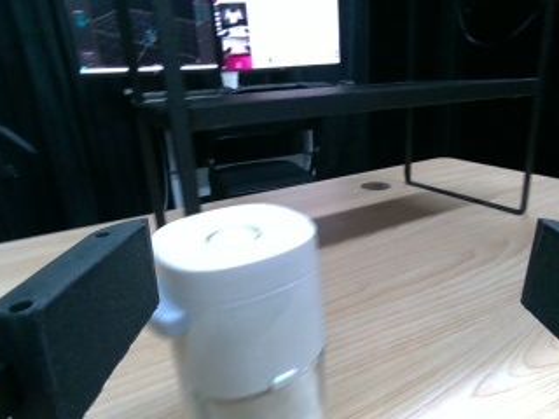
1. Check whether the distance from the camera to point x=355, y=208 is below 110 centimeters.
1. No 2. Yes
2
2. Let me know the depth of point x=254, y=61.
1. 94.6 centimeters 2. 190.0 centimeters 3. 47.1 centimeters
2
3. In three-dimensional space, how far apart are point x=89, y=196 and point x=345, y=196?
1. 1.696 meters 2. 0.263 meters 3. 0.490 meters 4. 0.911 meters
1
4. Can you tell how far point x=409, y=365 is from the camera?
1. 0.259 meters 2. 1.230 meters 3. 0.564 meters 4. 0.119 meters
1
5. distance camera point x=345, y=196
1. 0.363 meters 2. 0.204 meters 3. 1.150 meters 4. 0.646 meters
4
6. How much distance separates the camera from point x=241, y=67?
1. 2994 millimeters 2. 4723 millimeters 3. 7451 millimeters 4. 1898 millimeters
4
